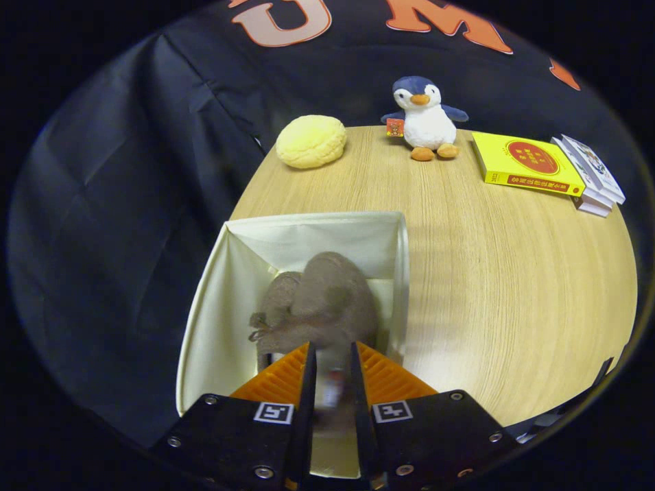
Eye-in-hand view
| distant one of the point at column 255, row 105, the tabletop seen at column 503, row 288 | The point at column 255, row 105. |
| range to the point at column 170, row 309 | 27.4 inches. |
| depth of the point at column 231, row 126 | 31.7 inches. |
| farther from camera (the yellow bun-shaped cushion seen at column 312, row 140 vs the open storage box seen at column 213, row 321) | The yellow bun-shaped cushion. |
| front-most of the point at column 205, row 328, the plush penguin seen at column 427, row 120 | The point at column 205, row 328. |
| the point at column 383, row 219 depth | 7.7 inches. |
| the point at column 295, row 169 or the point at column 461, row 401 farther away | The point at column 295, row 169. |
